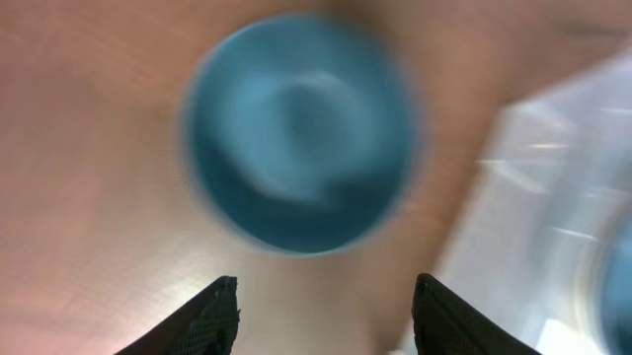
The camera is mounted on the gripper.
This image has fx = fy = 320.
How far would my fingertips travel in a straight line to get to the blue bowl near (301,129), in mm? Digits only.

206

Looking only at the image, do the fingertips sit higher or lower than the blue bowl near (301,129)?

lower

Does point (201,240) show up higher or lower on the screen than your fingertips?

higher

